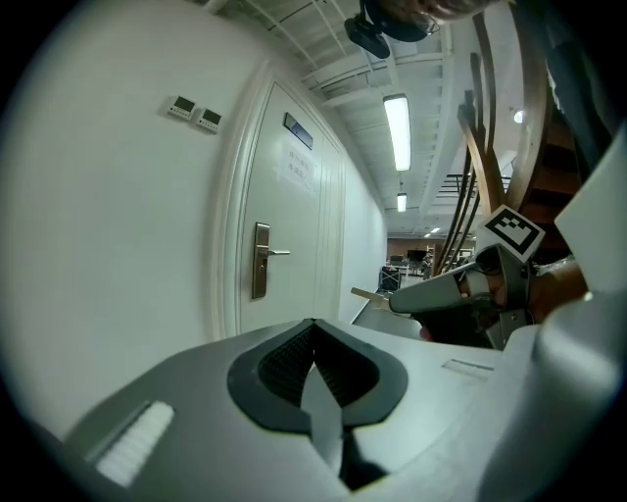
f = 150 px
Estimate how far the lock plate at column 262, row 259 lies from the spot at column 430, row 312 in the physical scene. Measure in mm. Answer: My estimate is 603mm.
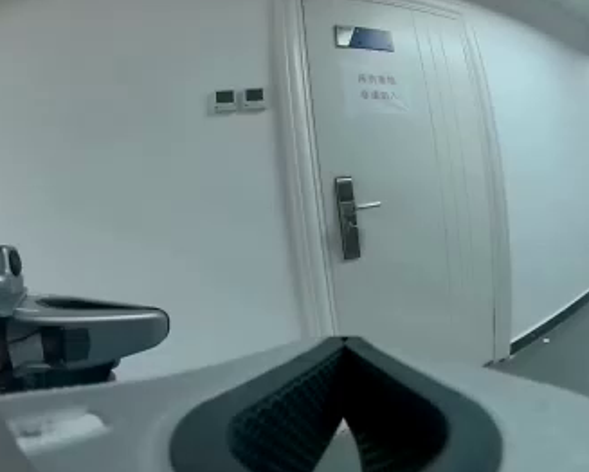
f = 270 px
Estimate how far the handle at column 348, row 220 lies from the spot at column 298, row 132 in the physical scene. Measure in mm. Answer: My estimate is 391mm.
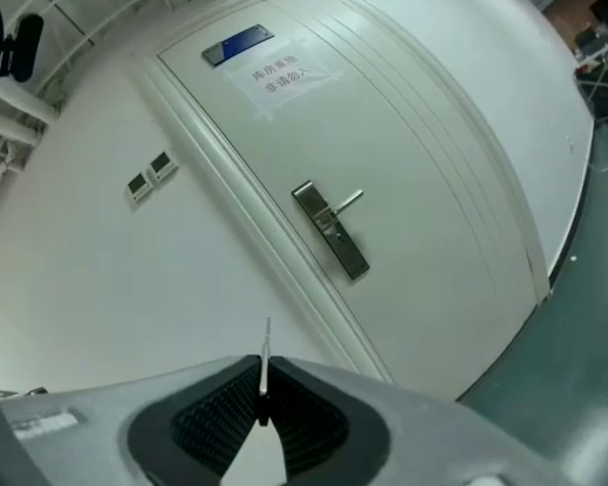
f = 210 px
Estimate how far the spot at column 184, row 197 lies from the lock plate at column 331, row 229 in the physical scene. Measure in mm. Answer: My estimate is 462mm.
